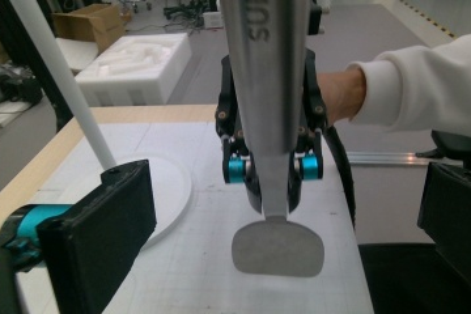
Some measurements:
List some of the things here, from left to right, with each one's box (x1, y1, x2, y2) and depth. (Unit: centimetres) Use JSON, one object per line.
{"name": "brown cardboard box", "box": [52, 4, 126, 52], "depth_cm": 225.4}
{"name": "white foam block", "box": [56, 38, 98, 72], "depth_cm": 211.8}
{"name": "white round plate", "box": [56, 152, 192, 249], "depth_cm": 45.0}
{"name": "white foam block", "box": [76, 34, 191, 106], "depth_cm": 186.9}

